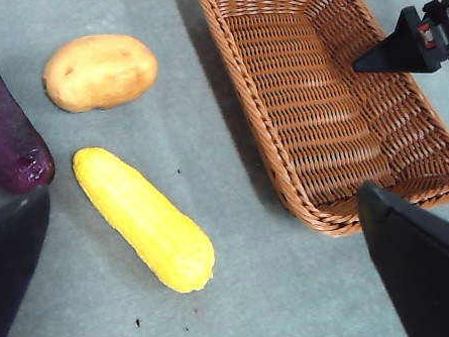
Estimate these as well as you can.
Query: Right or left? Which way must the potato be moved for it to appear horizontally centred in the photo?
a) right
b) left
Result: a
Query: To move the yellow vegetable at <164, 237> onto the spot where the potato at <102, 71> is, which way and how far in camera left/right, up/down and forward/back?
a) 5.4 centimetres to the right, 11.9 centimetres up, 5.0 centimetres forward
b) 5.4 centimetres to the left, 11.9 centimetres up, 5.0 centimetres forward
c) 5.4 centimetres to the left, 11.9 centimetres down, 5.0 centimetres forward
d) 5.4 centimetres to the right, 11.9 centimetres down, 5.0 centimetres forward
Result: b
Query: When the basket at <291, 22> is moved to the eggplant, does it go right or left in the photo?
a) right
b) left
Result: b
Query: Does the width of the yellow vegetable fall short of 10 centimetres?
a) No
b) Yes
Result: b
